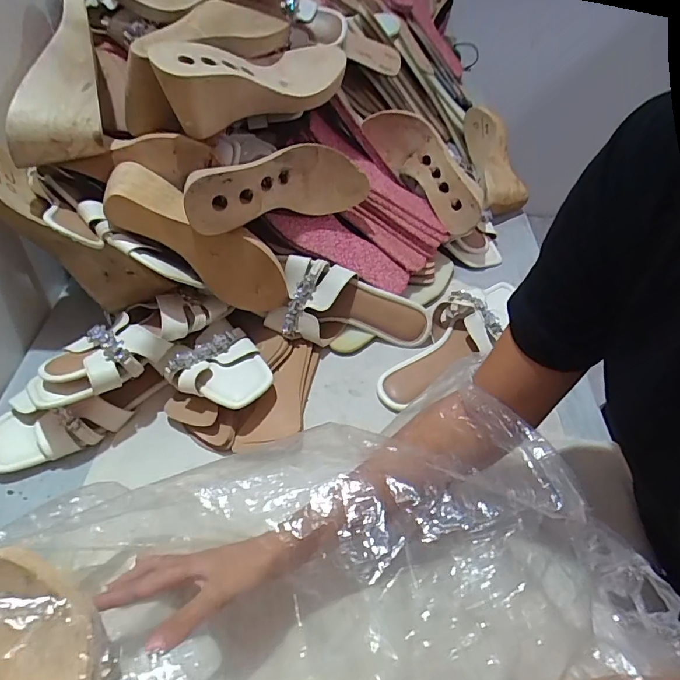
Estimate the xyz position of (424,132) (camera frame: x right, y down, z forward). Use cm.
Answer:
(11.5, -28.3, 62.8)

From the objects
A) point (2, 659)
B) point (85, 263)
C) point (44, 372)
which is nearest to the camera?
point (2, 659)

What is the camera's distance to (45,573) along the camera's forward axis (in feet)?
0.946

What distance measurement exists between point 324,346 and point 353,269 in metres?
0.105

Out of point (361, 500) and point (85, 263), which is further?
point (85, 263)

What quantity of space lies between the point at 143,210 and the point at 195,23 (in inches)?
7.23

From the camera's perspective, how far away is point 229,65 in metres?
0.479

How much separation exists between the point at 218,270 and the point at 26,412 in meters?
0.246

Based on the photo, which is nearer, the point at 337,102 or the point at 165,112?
the point at 165,112

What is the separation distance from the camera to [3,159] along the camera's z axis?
0.471m

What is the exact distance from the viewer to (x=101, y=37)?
0.526 meters

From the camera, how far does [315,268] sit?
0.548 metres

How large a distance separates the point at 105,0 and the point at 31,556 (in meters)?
0.607

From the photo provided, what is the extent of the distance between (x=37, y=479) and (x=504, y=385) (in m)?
0.457

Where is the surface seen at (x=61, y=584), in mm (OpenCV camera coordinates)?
(-176, 155, 291)

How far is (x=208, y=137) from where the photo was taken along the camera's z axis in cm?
52.6

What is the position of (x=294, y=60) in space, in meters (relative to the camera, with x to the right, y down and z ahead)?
(-0.053, -0.320, 0.528)

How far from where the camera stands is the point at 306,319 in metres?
0.550

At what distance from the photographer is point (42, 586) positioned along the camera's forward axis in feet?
0.938

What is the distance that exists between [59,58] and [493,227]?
1.889ft

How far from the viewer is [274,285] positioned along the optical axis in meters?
0.528

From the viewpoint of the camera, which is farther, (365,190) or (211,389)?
(365,190)

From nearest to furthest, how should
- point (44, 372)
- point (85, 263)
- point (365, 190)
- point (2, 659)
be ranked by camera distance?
point (2, 659), point (44, 372), point (85, 263), point (365, 190)
